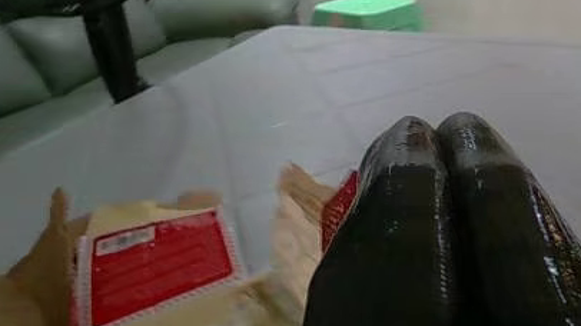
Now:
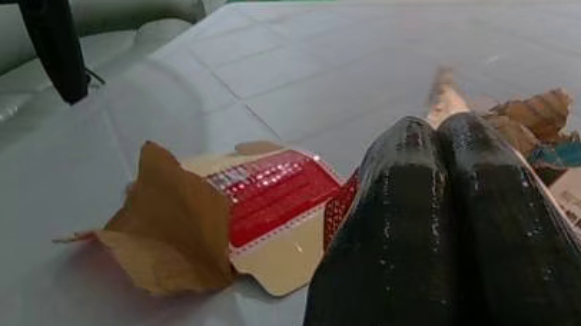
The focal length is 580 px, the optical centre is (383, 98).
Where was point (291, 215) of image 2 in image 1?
[166, 295]
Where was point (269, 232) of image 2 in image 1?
[130, 315]
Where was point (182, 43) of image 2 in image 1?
[206, 67]
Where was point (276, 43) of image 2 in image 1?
[298, 74]
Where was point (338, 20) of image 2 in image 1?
[375, 52]
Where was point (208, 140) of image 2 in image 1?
[166, 182]
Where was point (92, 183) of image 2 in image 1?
[34, 218]
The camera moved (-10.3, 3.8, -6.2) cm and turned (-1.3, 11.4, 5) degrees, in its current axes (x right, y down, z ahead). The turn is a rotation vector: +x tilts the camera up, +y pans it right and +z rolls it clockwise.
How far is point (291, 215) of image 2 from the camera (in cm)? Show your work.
In image 1: (166, 295)
Lens distortion: small
With the camera's turn undone = (166, 295) rotated by (1.3, -11.4, -5) degrees = (45, 324)
Disparity in x = 45 - 291 = -246 px
Pixels from centre = 45 - 383 = -338 px
Depth = (focal length * move right - pixels from centre * move ahead) / disparity = (580 * (-10.3) - (-338) * (-6.2)) / (-246) = (-5974 - 2095.6) / (-246) = -8069.6 / (-246) = 32.8 cm
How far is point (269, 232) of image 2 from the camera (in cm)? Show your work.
In image 1: (130, 315)
Lens distortion: small
With the camera's turn undone = (130, 315) rotated by (1.3, -11.4, -5) degrees = (4, 352)
Disparity in x = 4 - 269 = -265 px
Pixels from centre = 4 - 383 = -379 px
Depth = (focal length * move right - pixels from centre * move ahead) / disparity = (580 * (-10.3) - (-379) * (-6.2)) / (-265) = (-5974 - 2349.8) / (-265) = -8323.8 / (-265) = 31.4 cm
